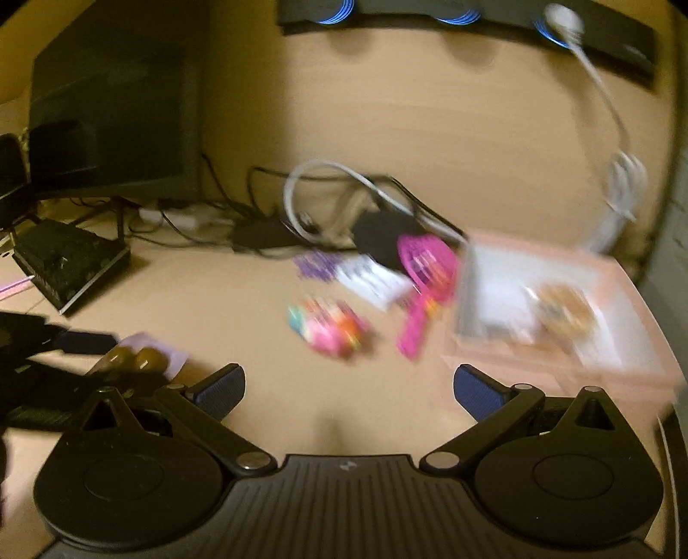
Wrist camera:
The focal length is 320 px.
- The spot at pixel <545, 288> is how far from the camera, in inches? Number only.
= 11.5
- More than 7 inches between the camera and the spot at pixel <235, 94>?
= yes
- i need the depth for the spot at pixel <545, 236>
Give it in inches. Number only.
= 13.5
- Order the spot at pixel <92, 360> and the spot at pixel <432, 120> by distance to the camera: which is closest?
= spot at pixel <92, 360>
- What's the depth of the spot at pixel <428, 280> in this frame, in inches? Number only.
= 12.4
